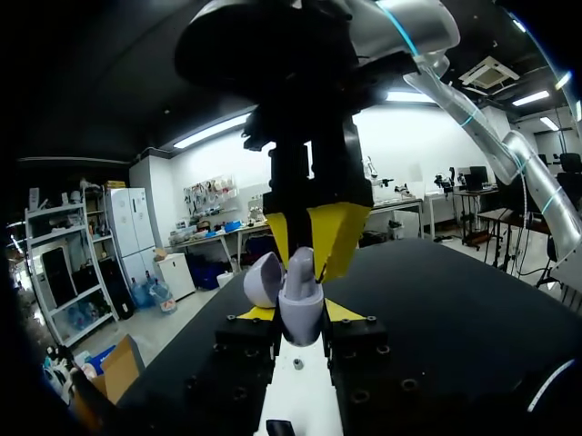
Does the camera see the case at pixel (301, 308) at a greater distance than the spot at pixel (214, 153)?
No.
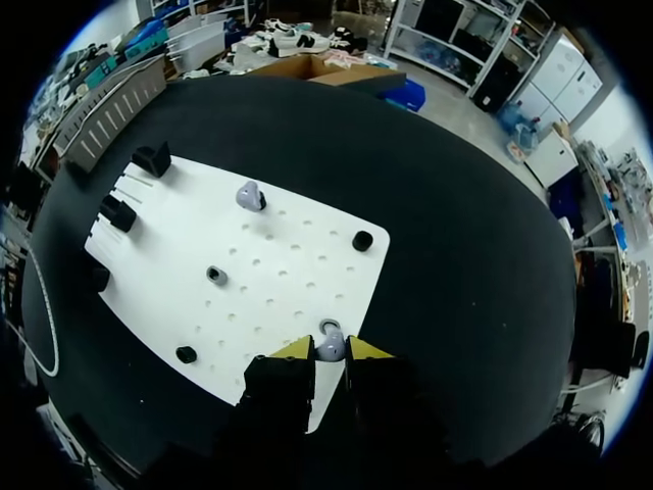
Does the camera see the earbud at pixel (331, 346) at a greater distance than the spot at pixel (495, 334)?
No.
